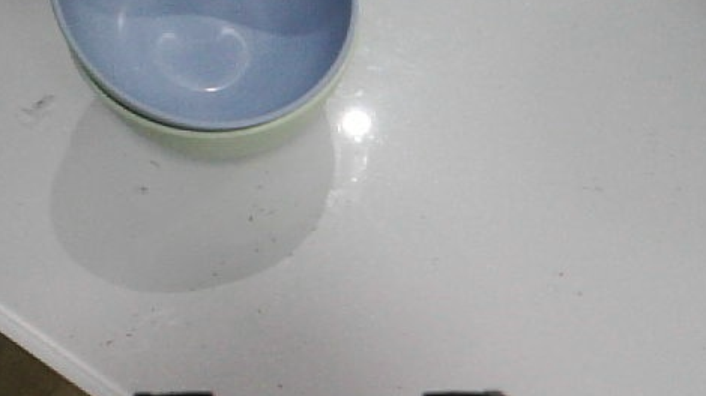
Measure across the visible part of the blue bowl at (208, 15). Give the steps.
Actual size ≈ 13.0 cm
Edges: (57, 18), (353, 18)
Size in pixels = 353 - 57 = 296 px
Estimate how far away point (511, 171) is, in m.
0.382
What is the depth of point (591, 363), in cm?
34.5
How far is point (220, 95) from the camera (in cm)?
37.8
